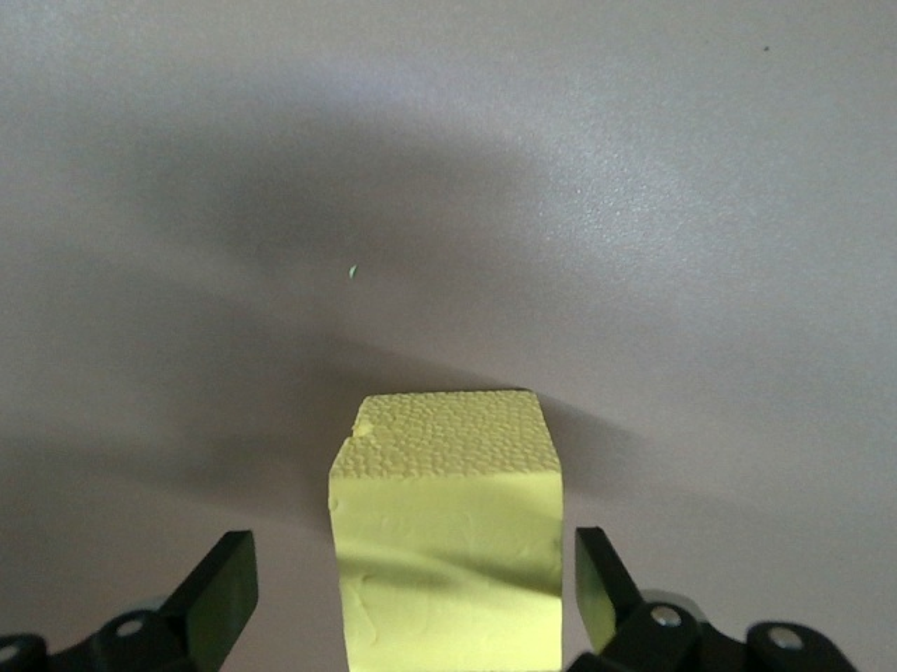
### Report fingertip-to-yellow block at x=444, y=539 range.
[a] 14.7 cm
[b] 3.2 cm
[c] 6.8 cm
b

